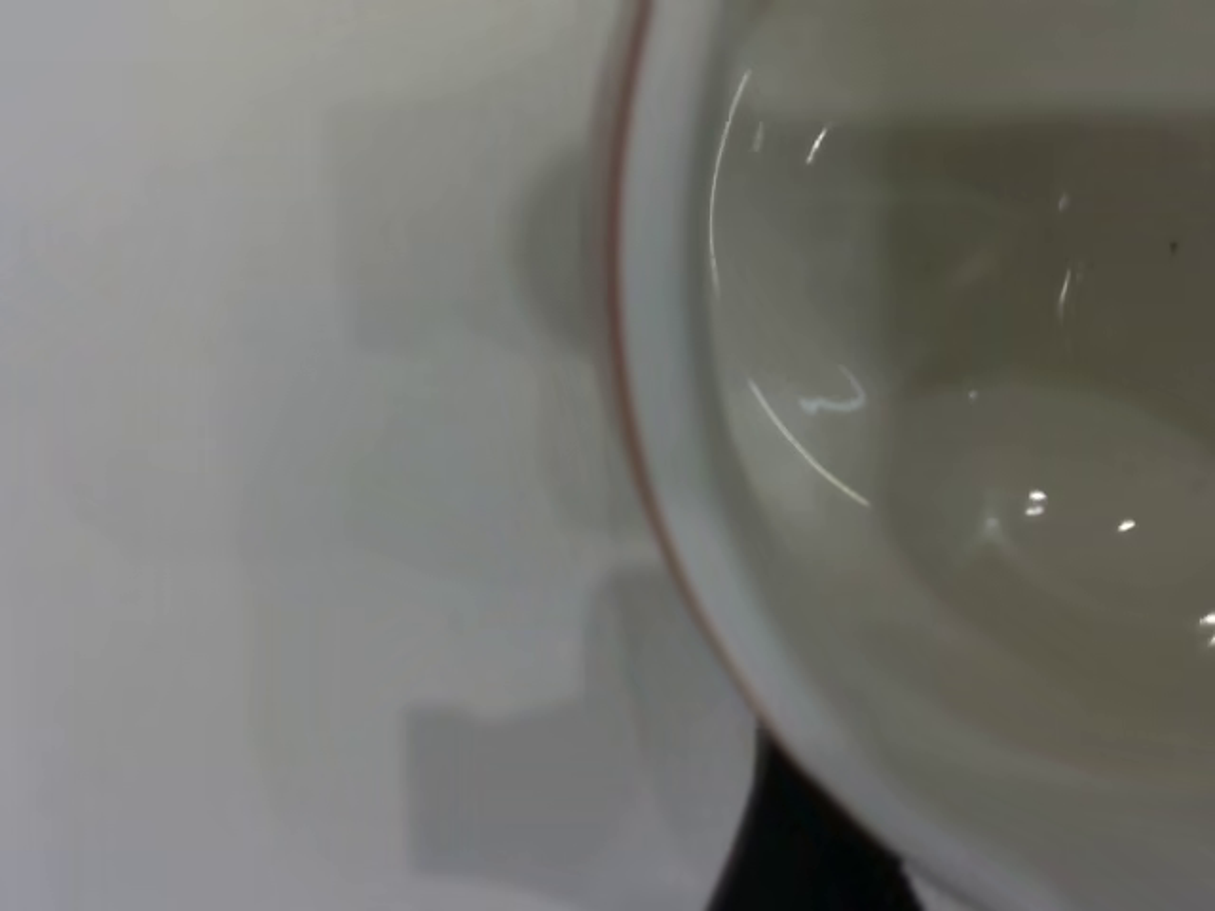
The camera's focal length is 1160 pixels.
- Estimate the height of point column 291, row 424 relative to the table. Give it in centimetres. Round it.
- 0 centimetres
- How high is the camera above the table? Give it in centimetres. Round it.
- 17 centimetres
